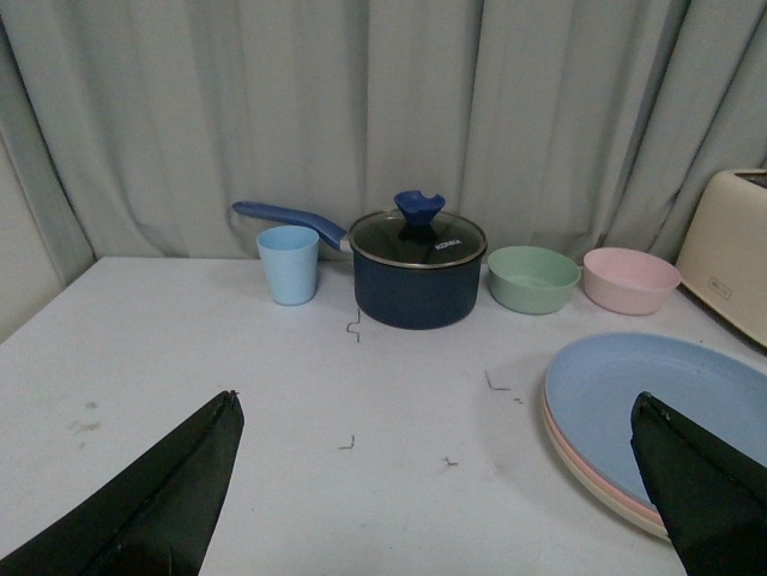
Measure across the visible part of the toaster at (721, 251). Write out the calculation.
True size ≈ 18.3 cm
Edge pixels: (721, 172), (721, 316)
Apparent size = 316 - 172 = 144 px
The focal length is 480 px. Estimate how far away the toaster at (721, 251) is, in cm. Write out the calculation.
Depth = focal length · true size / apparent size = 480 · 18.3 / 144 = 61.0 cm
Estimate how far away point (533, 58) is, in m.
0.53
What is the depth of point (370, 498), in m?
0.37
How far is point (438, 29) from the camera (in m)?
0.52
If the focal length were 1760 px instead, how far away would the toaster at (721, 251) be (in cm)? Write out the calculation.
Depth = focal length · true size / apparent size = 1760 · 18.3 / 144 = 223.7 cm
